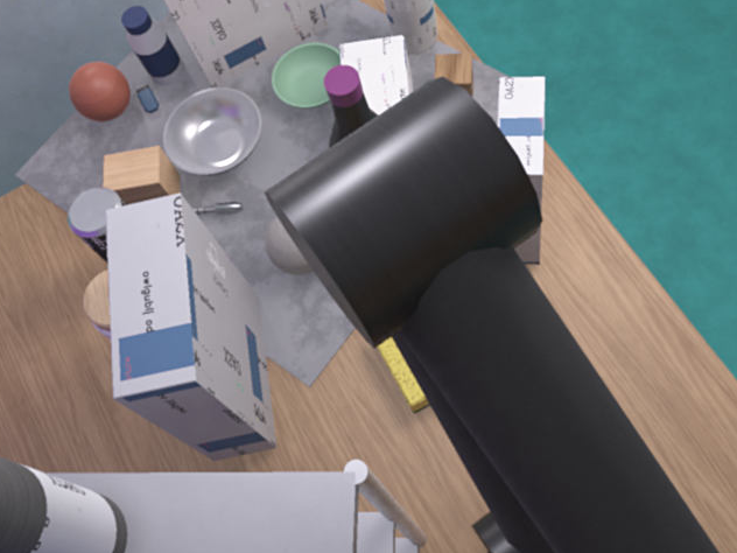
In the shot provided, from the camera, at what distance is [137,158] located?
0.919 m

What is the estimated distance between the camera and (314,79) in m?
0.994

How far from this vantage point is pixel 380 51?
0.905 metres

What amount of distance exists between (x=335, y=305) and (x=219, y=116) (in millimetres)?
274

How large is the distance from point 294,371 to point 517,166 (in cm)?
57.8

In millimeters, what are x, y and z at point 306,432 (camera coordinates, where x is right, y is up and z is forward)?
(-60, -150, 837)

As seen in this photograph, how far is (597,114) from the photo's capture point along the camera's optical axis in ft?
5.825

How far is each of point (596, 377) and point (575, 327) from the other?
19.76 inches

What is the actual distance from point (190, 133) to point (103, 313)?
11.65 inches

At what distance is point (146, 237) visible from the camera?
68.5 centimetres

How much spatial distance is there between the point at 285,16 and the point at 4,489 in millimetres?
704

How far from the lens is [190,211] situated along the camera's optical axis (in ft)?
2.345

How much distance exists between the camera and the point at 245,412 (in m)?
0.747

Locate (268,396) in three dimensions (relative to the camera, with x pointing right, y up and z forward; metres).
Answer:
(-0.097, -0.116, 0.846)

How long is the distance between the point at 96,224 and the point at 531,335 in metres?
0.578

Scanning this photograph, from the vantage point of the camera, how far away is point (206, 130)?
991 millimetres

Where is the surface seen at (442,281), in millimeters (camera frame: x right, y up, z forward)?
(27, -2, 320)

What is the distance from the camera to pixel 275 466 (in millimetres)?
829
